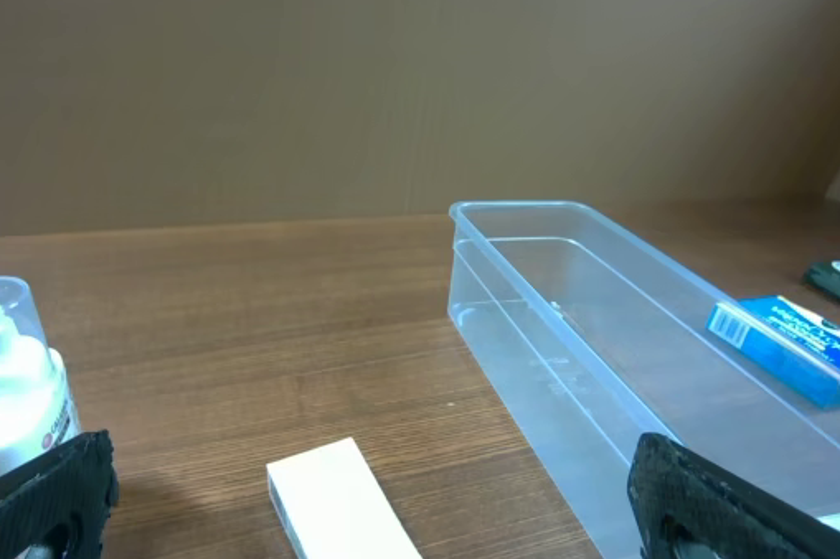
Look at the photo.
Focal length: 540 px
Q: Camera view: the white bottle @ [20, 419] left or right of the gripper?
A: Left
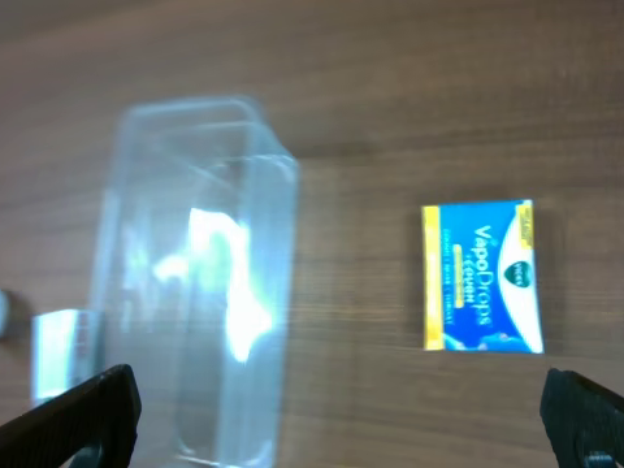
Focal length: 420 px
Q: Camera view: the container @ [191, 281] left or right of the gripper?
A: Left
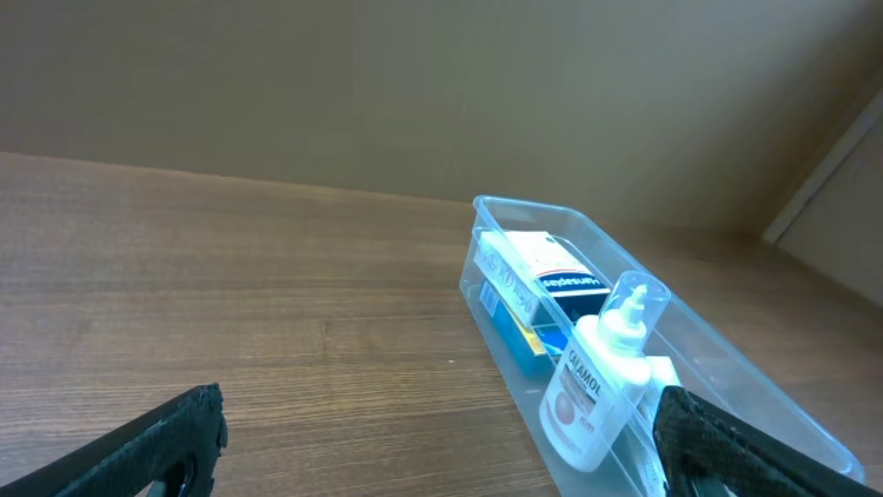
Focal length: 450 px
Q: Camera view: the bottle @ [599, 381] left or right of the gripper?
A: Right
